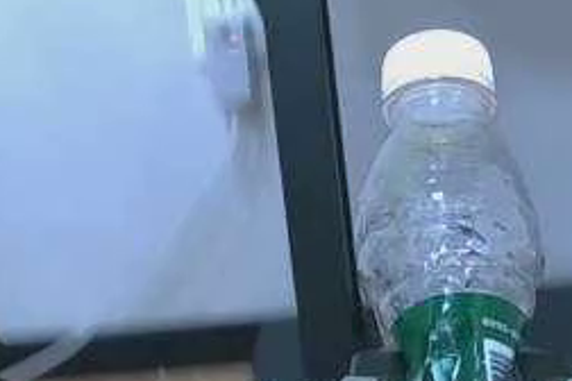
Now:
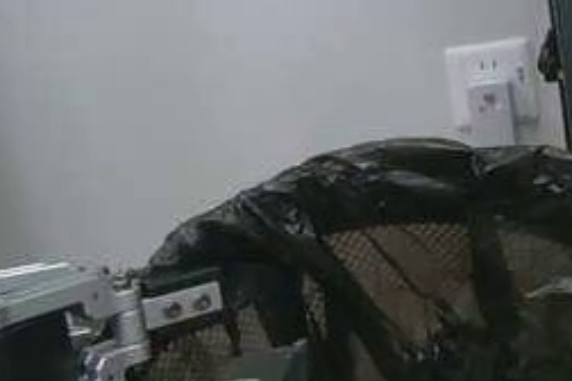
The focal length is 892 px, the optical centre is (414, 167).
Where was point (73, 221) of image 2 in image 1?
out of view
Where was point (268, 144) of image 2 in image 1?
out of view
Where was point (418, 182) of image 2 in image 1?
moved
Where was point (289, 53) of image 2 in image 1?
out of view
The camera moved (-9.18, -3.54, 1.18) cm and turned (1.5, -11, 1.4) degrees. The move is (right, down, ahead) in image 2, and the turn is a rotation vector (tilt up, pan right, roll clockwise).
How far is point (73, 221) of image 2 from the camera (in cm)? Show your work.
Match in image 1: out of view, so can't triangulate
Estimated depth ≈ 102.0 cm
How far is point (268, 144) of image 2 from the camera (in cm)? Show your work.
Match in image 1: out of view, so can't triangulate
Estimated depth ≈ 95.9 cm
